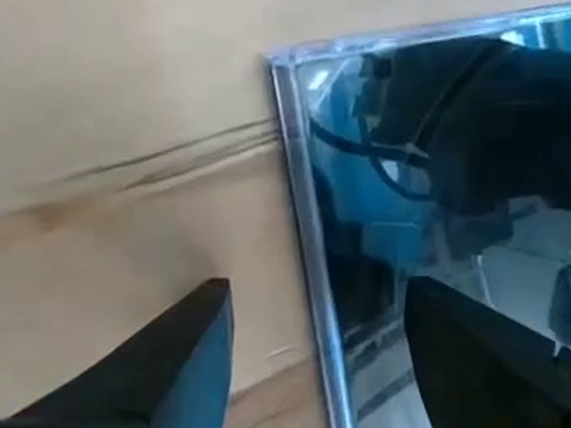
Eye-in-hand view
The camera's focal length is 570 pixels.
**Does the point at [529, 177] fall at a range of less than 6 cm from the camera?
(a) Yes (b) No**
(b) No

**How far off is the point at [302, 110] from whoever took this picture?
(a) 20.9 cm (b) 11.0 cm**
(b) 11.0 cm

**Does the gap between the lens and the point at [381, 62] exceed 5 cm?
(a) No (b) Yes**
(b) Yes

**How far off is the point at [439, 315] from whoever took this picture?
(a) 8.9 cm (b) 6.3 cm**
(a) 8.9 cm

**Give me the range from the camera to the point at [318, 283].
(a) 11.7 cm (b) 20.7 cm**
(a) 11.7 cm

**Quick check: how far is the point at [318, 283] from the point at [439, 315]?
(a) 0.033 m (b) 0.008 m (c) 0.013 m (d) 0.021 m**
(a) 0.033 m

